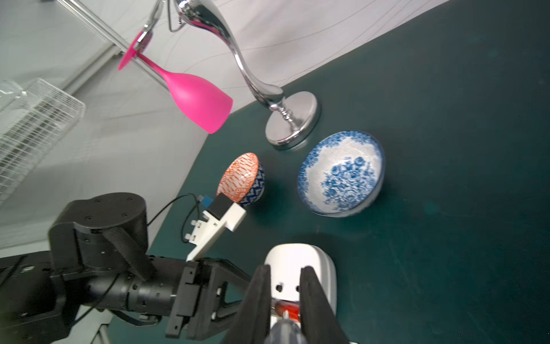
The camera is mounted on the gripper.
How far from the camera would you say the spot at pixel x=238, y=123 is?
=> 685mm
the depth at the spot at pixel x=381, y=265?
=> 219mm
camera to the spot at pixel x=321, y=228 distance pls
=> 286mm
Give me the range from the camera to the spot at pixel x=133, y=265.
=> 192mm
